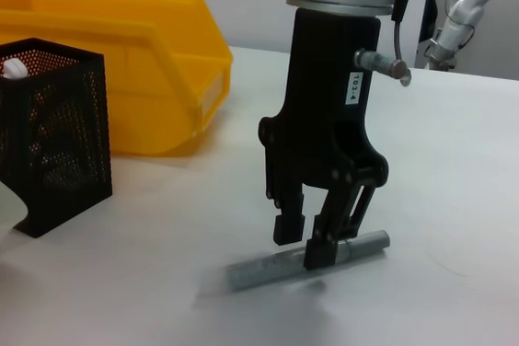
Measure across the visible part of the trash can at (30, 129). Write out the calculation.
Actual size ~ 14.2 cm
Edges: (25, 41), (37, 236)
Size in pixels = sqrt((37 - 25)**2 + (236 - 41)**2) = 195 px
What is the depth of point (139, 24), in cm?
42.6
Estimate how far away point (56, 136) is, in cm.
36.3
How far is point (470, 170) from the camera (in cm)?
49.2
